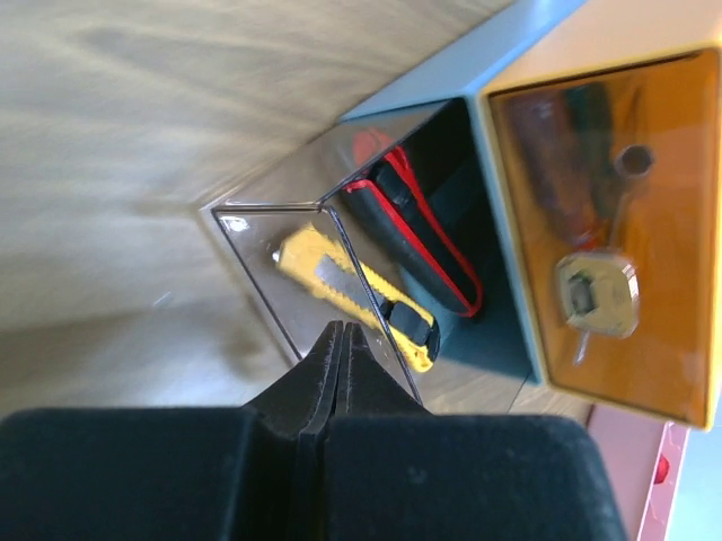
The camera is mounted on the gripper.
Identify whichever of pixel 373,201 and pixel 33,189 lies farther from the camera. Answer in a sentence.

From the camera's viewpoint, the farther of pixel 373,201 and pixel 33,189 is pixel 373,201.

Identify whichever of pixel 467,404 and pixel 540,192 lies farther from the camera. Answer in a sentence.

From the camera's viewpoint, the farther of pixel 467,404 and pixel 540,192 is pixel 467,404.

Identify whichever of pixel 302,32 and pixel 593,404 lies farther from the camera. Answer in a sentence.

From the camera's viewpoint, the farther of pixel 302,32 and pixel 593,404 is pixel 593,404.

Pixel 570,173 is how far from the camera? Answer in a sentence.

The range from the camera to pixel 570,173 is 15.2cm.

